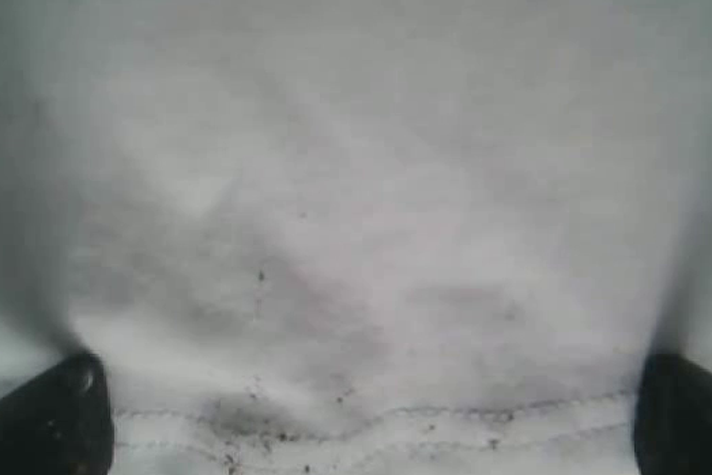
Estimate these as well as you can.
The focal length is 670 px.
Question: How should I move — left/right, up/down — so the gripper aims at the stitched hem located at (375, 443) (mm)? No need to be exact.
Answer: You'd go 1 millimetre to the left and 8 millimetres down.

